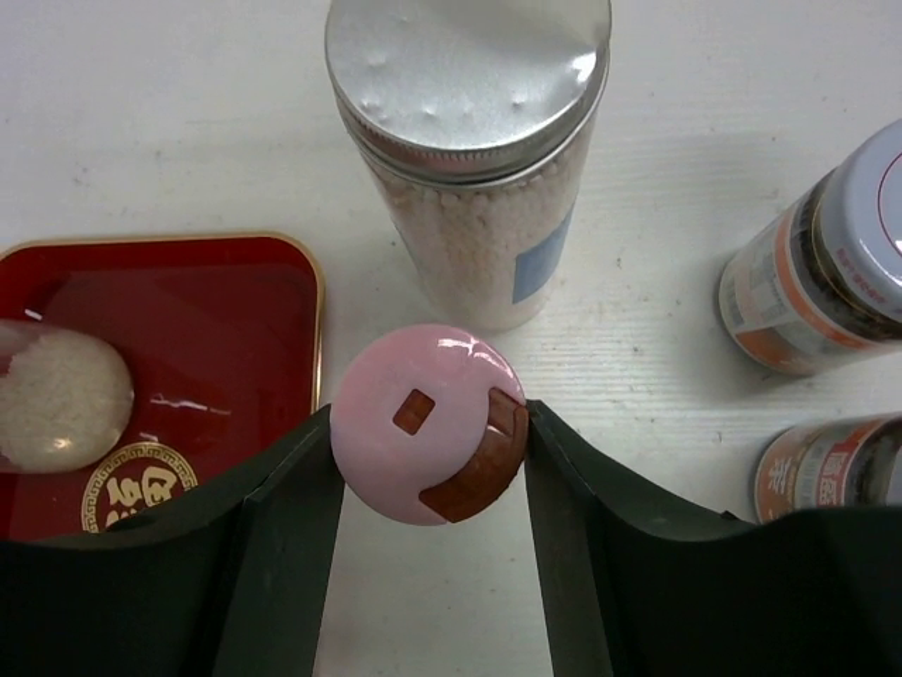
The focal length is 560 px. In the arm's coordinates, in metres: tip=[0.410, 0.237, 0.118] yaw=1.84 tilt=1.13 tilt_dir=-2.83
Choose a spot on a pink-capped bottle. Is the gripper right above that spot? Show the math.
Pink-capped bottle: pixel (409, 473)
Going straight down, the gripper lands at: (435, 415)
Offset right in the image: about -0.002 m
Offset up in the image: about -0.016 m
Image right, in the arm's axes = (cos(yaw), sin(yaw)) = (cos(1.84), sin(1.84)) = (-0.266, 0.964)
Image up, in the arm's axes = (-sin(yaw), cos(yaw)) = (-0.964, -0.266)
Move = offset right * image right + offset up * image up = -0.002 * (-0.266, 0.964) + (-0.016) * (-0.964, -0.266) = (0.016, 0.002) m
New position = tip + move = (0.410, 0.237) + (0.016, 0.002) = (0.426, 0.239) m
Length of the move = sqrt(0.016^2 + 0.002^2) = 0.016 m
Lined up (within 0.02 m)? 0.016 < 0.02, so yes
